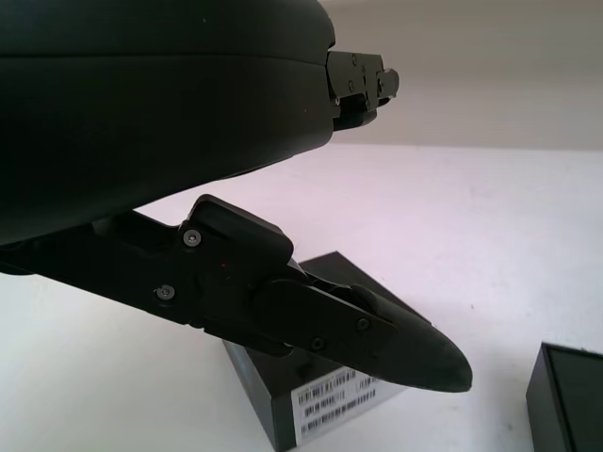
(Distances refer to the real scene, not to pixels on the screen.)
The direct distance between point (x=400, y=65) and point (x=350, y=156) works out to one hundred thirty-two millimetres.
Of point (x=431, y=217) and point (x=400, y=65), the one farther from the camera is point (x=400, y=65).
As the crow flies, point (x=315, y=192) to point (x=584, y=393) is two hundred eighty-six millimetres.
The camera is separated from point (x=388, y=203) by three hundred fifty-seven millimetres.
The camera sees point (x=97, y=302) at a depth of two hundred sixty-two millimetres.
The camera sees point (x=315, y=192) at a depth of three hundred ninety-two millimetres.
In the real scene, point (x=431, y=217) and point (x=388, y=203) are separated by forty-five millimetres, point to point.
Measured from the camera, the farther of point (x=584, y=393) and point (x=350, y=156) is point (x=350, y=156).
